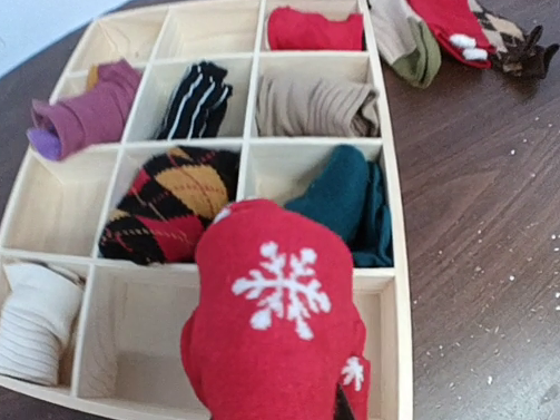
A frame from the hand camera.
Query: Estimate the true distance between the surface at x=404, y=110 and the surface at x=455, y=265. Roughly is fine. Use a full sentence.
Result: The 3D distance between the surface at x=404, y=110 and the surface at x=455, y=265 comes to 134 mm.
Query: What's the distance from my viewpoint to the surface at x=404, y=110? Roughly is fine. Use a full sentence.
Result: From the viewpoint of this photo, the surface at x=404, y=110 is 292 mm away.
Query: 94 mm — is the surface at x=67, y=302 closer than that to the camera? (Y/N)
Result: N
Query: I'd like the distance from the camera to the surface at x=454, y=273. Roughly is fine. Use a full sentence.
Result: The surface at x=454, y=273 lies at roughly 231 mm from the camera.
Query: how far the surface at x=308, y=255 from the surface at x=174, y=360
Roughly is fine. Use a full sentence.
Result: The surface at x=308, y=255 and the surface at x=174, y=360 sit about 175 mm from each other.
